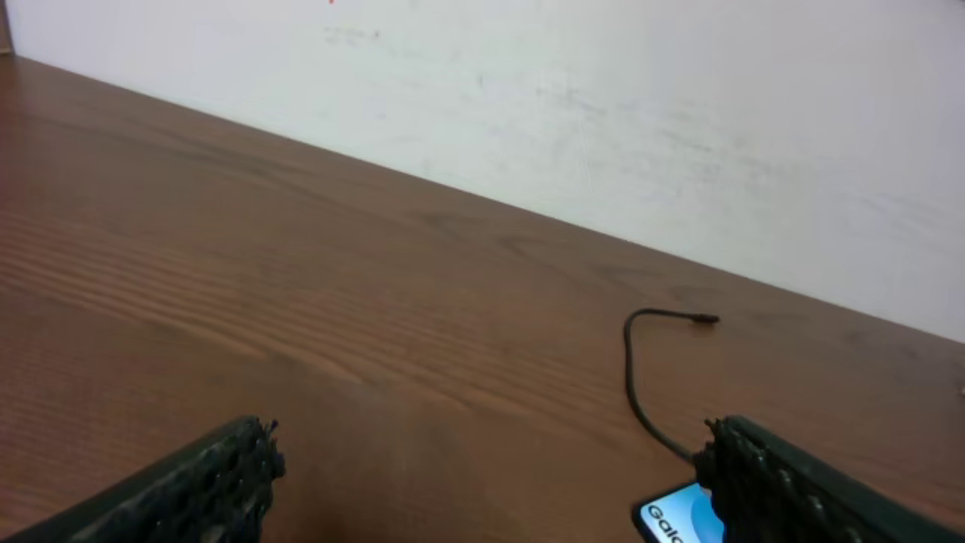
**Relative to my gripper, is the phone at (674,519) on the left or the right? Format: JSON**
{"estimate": "right"}

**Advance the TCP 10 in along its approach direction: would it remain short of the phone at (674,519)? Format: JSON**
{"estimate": false}

